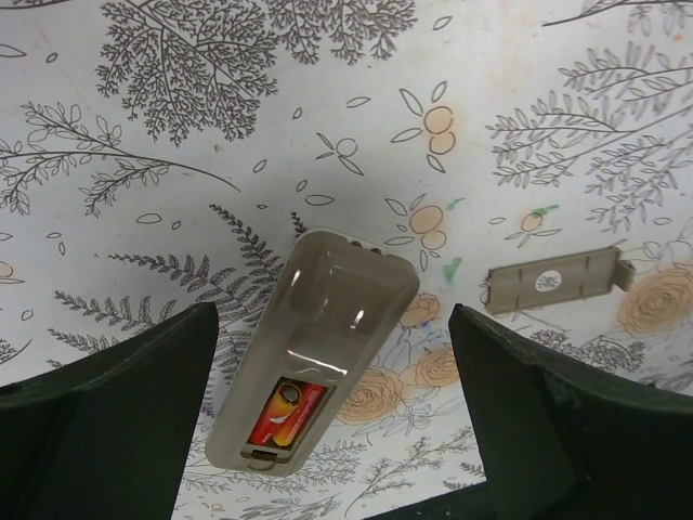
the grey plate size along longest axis:
0.06 metres
foreground pick, the table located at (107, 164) vs the remote control:
the table
the red battery camera depth:
0.18 metres
camera range to the grey plate:
0.18 metres
